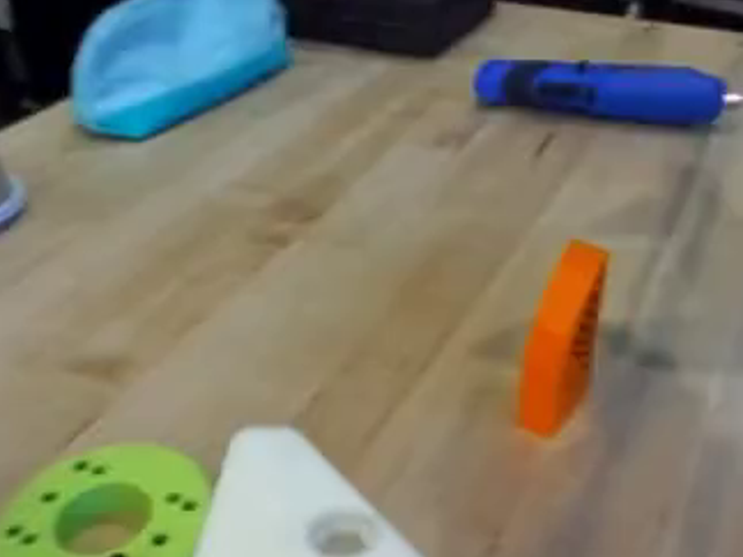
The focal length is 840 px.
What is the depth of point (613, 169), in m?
0.633
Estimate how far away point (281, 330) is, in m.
0.475
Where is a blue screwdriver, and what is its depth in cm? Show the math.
Position in the image: (663, 95)
Edge pixels: (607, 119), (611, 62)
Size in pixels = sqrt((611 - 607)^2 + (119 - 62)^2) = 57 px
Actual size: about 4.5 cm
Distance = focal length * actual size / size in pixels = 840 * 4.5 / 57 = 66.3 cm
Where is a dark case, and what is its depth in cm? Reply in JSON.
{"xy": [401, 14], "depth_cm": 79.2}
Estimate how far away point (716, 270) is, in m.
0.522
